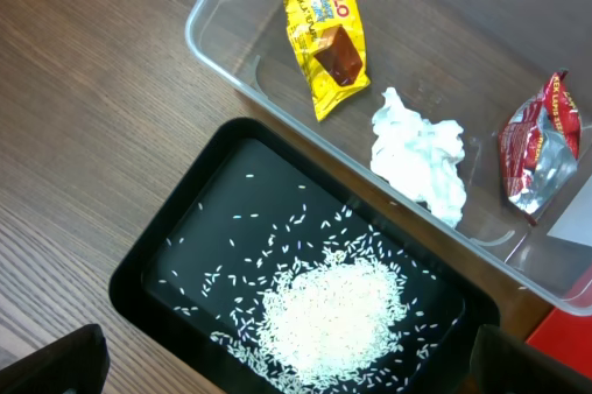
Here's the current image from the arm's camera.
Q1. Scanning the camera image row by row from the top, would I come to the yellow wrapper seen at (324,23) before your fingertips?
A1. Yes.

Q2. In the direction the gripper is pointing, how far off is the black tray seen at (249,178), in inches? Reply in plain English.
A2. The approach-axis offset between the TCP and the black tray seen at (249,178) is 9.4in.

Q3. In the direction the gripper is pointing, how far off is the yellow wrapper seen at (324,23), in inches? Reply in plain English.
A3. The approach-axis offset between the TCP and the yellow wrapper seen at (324,23) is 9.2in.

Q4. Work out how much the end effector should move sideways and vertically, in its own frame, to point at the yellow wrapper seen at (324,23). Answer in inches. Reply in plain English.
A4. To center the yellow wrapper seen at (324,23) on the tool axis, the gripper moves 0.9in to the right and 2.9in up.

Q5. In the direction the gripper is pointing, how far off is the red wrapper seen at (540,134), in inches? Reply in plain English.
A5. The approach-axis offset between the TCP and the red wrapper seen at (540,134) is 8.0in.

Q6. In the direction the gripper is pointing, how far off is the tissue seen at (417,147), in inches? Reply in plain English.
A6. The approach-axis offset between the TCP and the tissue seen at (417,147) is 8.5in.

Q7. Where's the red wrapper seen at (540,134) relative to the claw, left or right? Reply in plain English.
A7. The red wrapper seen at (540,134) is positioned to the gripper's right.

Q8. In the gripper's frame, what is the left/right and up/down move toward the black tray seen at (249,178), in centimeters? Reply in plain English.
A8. To center the black tray seen at (249,178) on the tool axis, the gripper moves 3.8cm to the left and 4.8cm down.

